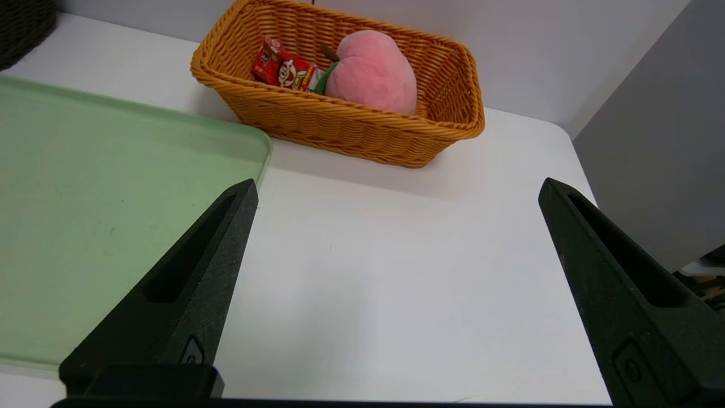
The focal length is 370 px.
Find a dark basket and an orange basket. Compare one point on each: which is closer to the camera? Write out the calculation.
Dark basket: pixel (24, 24), depth ≈ 41.7 cm
Orange basket: pixel (353, 129), depth ≈ 37.7 cm
Depths: 37.7 < 41.7
Answer: orange basket
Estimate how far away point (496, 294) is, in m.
0.347
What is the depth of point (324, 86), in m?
0.412
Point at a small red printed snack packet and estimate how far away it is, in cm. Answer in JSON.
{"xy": [283, 69], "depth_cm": 41.6}
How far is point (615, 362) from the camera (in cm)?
7.7
